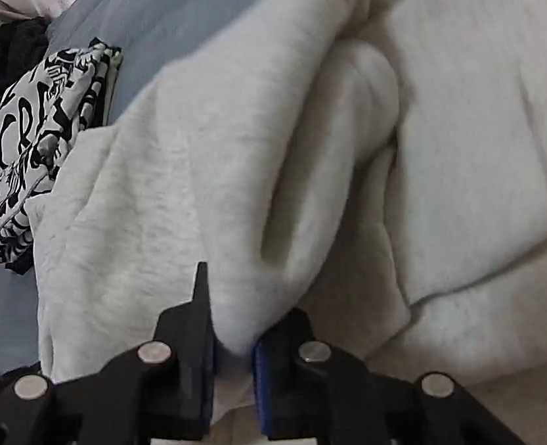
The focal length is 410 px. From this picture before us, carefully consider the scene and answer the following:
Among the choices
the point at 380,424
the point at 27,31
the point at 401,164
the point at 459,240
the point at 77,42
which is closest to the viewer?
the point at 380,424

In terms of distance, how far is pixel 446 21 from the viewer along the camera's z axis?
170mm

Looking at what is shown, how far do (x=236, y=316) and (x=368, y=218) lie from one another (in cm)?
8.2

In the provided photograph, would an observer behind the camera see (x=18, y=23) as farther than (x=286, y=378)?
Yes

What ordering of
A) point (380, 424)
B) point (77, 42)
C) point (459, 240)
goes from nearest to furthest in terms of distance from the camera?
point (380, 424), point (459, 240), point (77, 42)

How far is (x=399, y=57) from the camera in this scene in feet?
0.576

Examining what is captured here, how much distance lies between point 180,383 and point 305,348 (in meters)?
0.028

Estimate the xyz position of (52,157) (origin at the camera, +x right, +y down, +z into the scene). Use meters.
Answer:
(-0.256, -0.070, 0.412)

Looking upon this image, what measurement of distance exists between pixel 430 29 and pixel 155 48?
0.363 m

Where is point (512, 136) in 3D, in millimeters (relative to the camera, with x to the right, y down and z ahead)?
(94, -30, 133)

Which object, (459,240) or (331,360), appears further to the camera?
(459,240)

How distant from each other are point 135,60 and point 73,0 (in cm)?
106.4

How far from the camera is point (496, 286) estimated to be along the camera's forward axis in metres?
0.134

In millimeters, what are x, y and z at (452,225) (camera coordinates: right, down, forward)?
(67, 3, 140)

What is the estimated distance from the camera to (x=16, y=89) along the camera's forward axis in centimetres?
53.5

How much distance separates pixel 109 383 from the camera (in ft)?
0.227

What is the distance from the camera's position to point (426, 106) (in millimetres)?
158

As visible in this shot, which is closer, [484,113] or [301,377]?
[301,377]

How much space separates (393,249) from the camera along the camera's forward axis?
6.06 inches

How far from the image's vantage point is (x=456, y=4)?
0.168m

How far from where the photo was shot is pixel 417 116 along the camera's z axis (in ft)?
0.525

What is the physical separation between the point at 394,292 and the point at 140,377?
105 millimetres

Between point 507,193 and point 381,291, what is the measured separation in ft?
0.197
